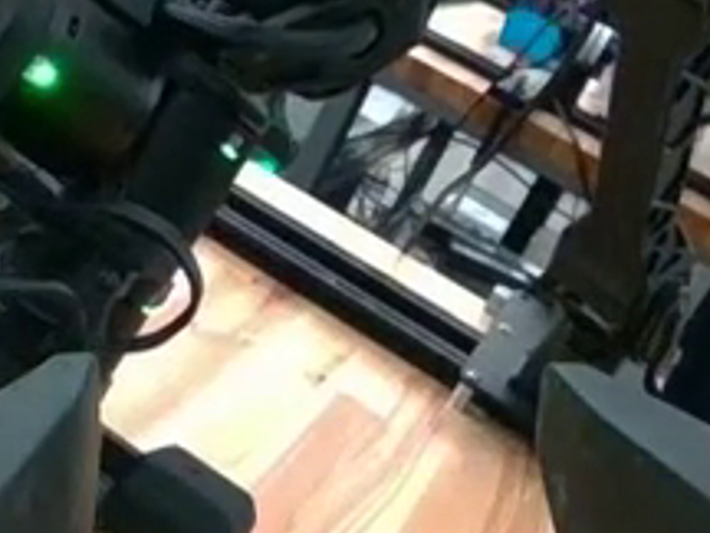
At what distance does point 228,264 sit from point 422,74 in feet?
3.378

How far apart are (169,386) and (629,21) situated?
0.318m

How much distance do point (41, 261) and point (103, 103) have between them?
0.181 feet

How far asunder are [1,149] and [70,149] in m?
0.020

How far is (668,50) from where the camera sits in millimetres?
549

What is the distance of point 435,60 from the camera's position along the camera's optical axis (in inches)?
69.96

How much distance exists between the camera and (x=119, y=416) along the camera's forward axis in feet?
1.851

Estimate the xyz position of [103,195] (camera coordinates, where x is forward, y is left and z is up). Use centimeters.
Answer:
(31.7, 7.7, 2.2)

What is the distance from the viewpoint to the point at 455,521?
0.630m

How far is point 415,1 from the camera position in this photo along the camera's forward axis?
13.41 inches

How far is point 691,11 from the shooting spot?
0.517m

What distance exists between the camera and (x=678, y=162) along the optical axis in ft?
2.061

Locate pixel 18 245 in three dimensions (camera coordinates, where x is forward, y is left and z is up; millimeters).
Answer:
(317, 104, 7)

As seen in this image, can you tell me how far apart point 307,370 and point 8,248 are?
0.398 m

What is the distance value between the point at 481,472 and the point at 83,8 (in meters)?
0.484

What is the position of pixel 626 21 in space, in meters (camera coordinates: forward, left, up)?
(0.554, -0.135, 0.125)

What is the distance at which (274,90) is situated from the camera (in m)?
0.324

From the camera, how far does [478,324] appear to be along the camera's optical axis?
0.849 metres
